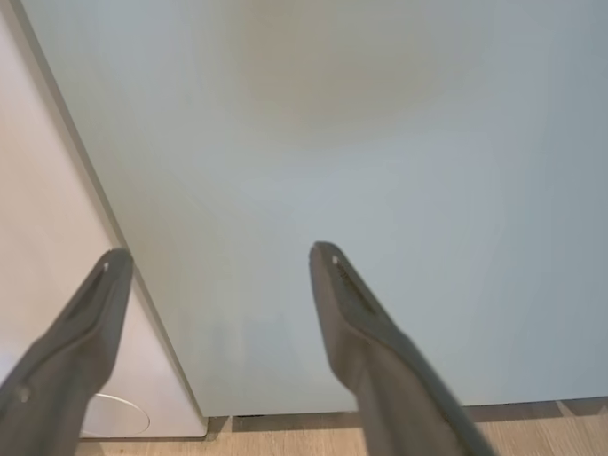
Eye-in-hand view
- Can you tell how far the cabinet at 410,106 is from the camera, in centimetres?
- About 25.2 centimetres.
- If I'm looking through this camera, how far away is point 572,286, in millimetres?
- About 372 millimetres.
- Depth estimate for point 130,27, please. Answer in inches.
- About 8.0 inches.
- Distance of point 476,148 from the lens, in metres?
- About 0.276 metres.
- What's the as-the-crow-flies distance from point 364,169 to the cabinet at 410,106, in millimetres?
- About 46 millimetres.
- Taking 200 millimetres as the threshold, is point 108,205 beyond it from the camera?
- Yes.
